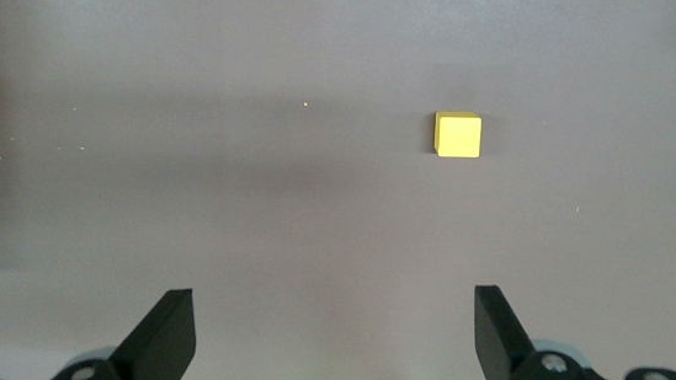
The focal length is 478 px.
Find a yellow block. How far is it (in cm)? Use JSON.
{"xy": [458, 134], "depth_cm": 57.5}
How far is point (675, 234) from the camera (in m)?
0.638
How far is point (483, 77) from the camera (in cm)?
60.9
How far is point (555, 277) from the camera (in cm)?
65.7
